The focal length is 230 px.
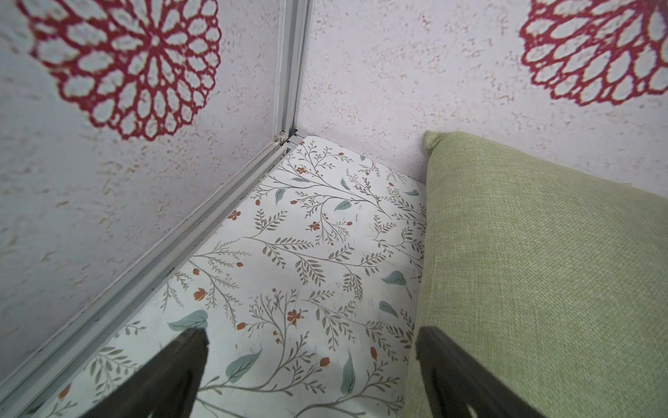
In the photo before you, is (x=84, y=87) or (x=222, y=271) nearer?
(x=84, y=87)

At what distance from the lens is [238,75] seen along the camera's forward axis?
0.32 meters

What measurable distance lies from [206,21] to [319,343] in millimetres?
326

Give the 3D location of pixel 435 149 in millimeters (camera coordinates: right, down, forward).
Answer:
(180, -82, 358)

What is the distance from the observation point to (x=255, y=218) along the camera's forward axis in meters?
0.30

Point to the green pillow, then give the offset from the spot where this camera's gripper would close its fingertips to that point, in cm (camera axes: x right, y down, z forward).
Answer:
[541,271], offset (16.5, -0.6, 7.6)

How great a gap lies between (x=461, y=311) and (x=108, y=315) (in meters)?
0.31

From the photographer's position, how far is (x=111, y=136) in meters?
0.21

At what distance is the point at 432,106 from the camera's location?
36.0 centimetres

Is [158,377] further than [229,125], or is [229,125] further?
[229,125]

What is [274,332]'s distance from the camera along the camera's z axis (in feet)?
0.72

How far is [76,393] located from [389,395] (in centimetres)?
24.3

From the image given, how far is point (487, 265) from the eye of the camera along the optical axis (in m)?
0.19

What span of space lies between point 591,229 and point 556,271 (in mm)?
65

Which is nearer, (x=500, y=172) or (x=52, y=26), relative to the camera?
(x=52, y=26)

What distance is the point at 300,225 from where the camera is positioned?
1.002ft

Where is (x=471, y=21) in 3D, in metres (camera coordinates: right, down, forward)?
(0.190, -0.216, 0.289)

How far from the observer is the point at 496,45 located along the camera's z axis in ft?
0.96
